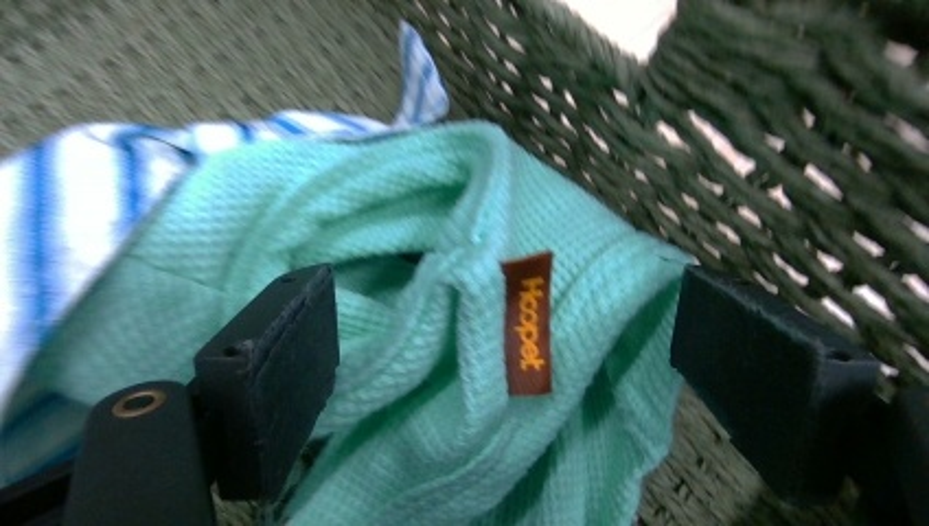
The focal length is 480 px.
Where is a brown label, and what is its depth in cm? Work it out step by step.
Pixel: (526, 334)
Endpoints: (526, 259), (526, 393)
Apparent size = 393 - 259 = 134 px
Physical size ~ 2.8 cm
Distance from the camera = focal length * physical size / apparent size = 480 * 2.8 / 134 = 10.0 cm
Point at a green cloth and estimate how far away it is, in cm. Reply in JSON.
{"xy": [450, 454], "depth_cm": 10.6}
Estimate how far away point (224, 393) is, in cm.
6.4
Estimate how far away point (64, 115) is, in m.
0.18
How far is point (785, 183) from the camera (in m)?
0.09
